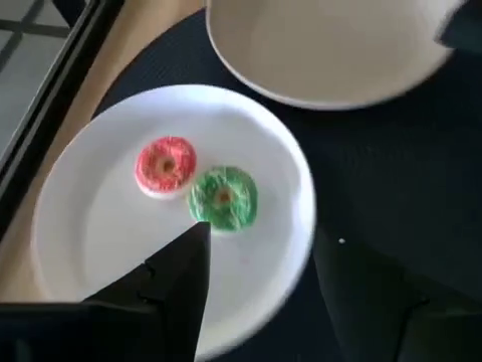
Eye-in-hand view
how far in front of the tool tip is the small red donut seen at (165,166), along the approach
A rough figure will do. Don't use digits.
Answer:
fourteen centimetres
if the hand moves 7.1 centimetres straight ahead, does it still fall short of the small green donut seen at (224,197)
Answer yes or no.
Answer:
yes
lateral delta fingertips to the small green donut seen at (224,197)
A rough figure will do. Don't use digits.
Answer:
left: two centimetres
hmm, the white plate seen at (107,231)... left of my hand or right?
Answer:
left
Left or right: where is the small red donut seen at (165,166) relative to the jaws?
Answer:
left
